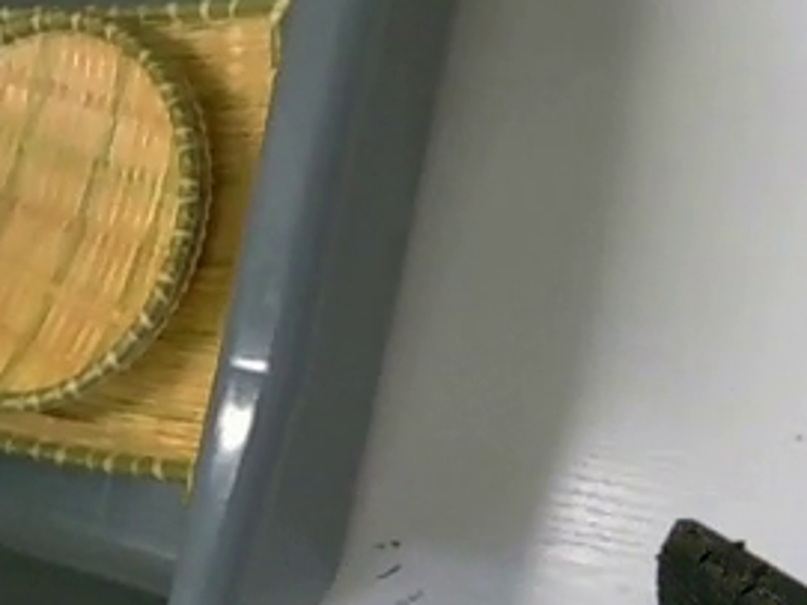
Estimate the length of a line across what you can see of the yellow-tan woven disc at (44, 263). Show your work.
True span ≈ 17.5 cm
Edges: (44, 13), (44, 406)
Span in the image = 406 − 13 = 393 px
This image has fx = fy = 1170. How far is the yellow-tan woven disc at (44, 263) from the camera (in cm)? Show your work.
Depth = focal length × true span ÷ span in the image = 1170 × 17.5 ÷ 393 = 52.1 cm
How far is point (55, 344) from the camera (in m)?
0.50
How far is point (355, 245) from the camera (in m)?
0.41
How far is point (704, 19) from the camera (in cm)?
43.5
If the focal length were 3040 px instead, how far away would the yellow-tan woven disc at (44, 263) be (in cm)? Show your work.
Depth = focal length × true span ÷ span in the image = 3040 × 17.5 ÷ 393 = 135.4 cm
